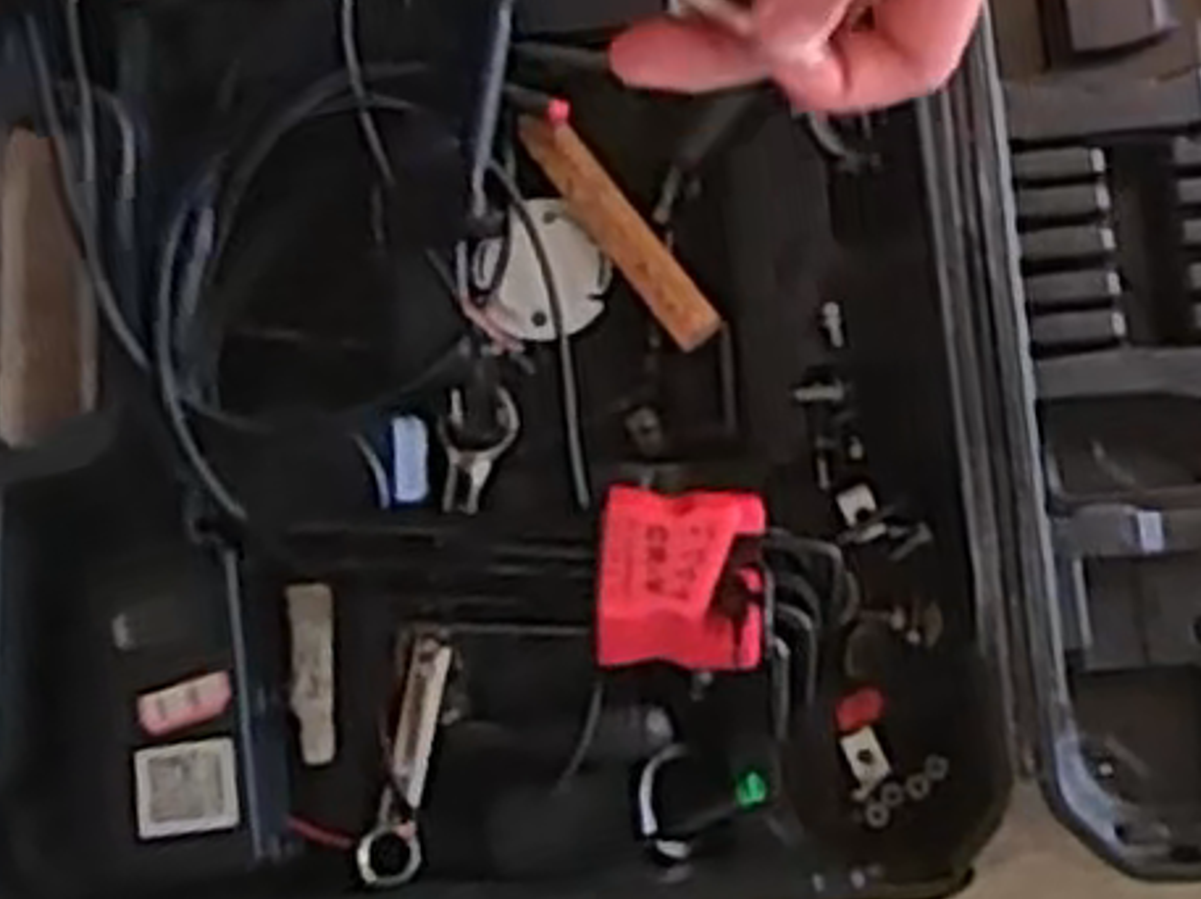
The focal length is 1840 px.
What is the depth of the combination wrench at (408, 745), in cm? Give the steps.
Opposite edges: (426, 632), (382, 889)
Actual size parallel to the image plane ≈ 8.2 cm
Apparent size = √((426 - 382)² + (889 - 632)²) = 261 px
Distance from the camera = focal length × actual size / apparent size = 1840 × 8.2 / 261 = 57.8 cm
